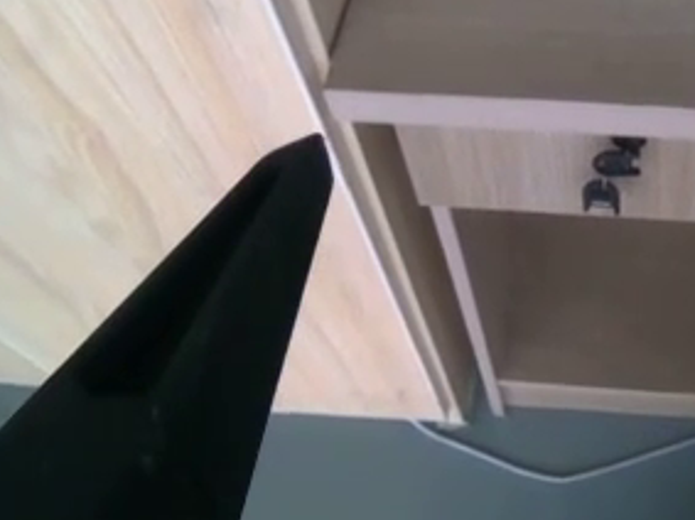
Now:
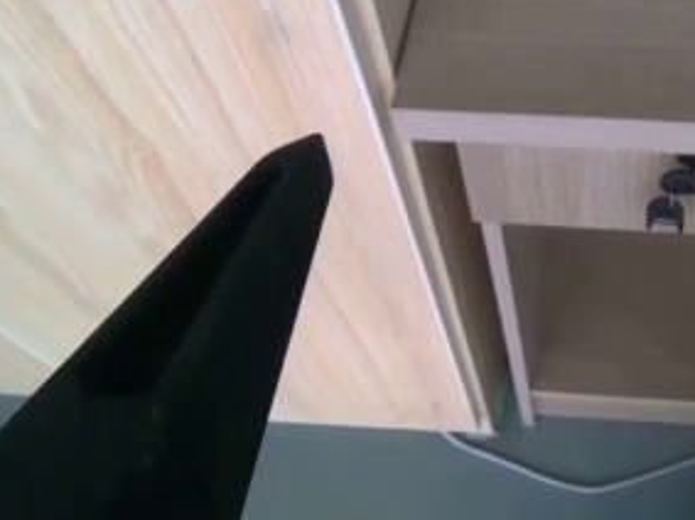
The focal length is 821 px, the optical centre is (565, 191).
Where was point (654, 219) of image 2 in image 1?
[591, 202]
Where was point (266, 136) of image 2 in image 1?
[206, 117]
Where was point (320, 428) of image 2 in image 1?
[291, 416]
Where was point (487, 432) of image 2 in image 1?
[456, 422]
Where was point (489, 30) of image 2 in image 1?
[425, 14]
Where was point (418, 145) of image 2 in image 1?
[359, 127]
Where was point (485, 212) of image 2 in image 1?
[430, 195]
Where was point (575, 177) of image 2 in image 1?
[514, 160]
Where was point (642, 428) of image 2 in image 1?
[610, 418]
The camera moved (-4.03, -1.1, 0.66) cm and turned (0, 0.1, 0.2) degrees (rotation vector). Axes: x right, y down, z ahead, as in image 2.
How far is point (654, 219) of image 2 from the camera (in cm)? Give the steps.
Same point in image 1: (591, 202)
Lens distortion: small
Corrected for the turn = (591, 202) rotated by (0, -0.1, -0.2) degrees = (590, 202)
Disparity in x = 590 − 654 = -64 px
Pixels from centre = 590 − 565 = 25 px
Depth = (focal length × move right − pixels from centre × move ahead) / disparity = (821 × (-4.03) − 25 × 0.66) / (-64) = (-3308.63 − 16.5) / (-64) = -3325.13 / (-64) = 52.0 cm
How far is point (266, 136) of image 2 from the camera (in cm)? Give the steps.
Same point in image 1: (206, 117)
Lens distortion: small
Corrected for the turn = (206, 117) rotated by (0, -0.1, -0.2) degrees = (204, 118)
Disparity in x = 204 − 266 = -62 px
Pixels from centre = 204 − 565 = -361 px
Depth = (focal length × move right − pixels from centre × move ahead) / disparity = (821 × (-4.03) − (-361) × 0.66) / (-62) = (-3308.63 − (-238.26)) / (-62) = -3070.37 / (-62) = 49.5 cm
